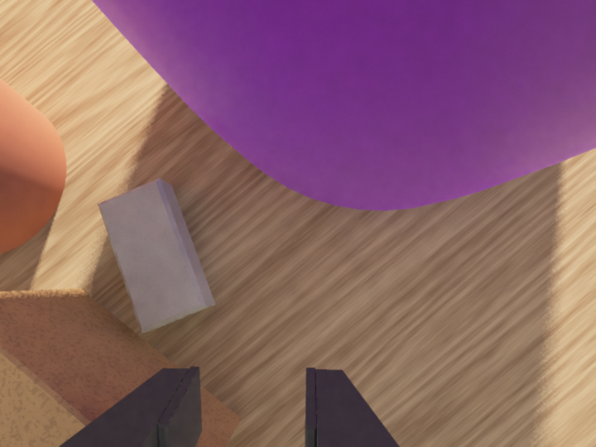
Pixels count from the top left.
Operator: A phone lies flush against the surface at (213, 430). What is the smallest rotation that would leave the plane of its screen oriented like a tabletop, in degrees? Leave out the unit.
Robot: 90
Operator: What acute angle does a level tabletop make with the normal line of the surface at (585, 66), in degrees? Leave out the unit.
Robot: 0
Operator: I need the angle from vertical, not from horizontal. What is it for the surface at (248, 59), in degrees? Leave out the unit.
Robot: 1
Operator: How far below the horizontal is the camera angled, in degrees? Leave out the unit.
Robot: 82
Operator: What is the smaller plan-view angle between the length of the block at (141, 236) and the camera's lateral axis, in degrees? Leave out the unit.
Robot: 68
